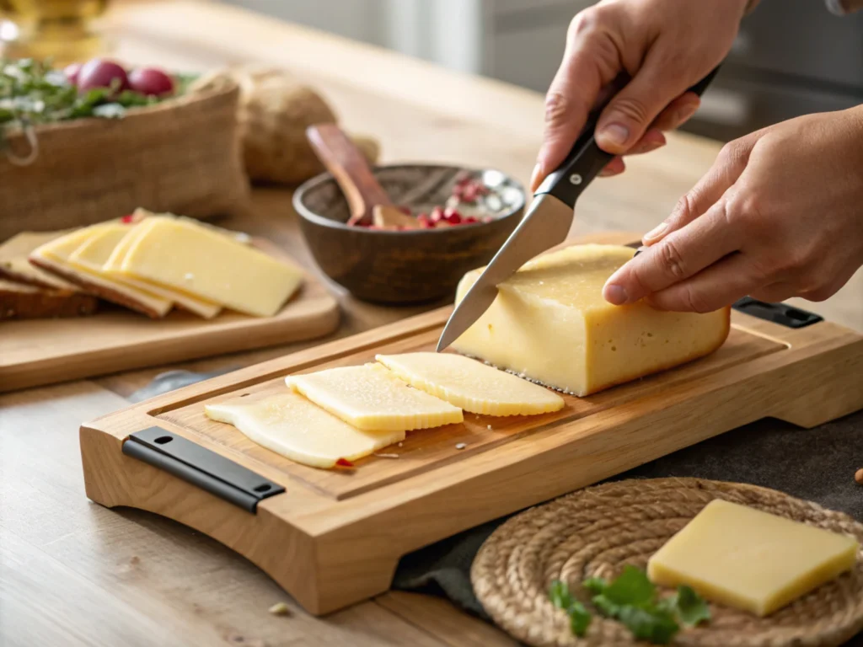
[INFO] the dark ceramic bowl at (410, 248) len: 12.9 cm
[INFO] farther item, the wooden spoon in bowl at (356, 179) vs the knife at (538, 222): The wooden spoon in bowl
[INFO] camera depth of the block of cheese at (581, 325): 87.3 cm
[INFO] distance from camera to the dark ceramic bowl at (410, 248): 105.0 cm
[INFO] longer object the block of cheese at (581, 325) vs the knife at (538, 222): The knife
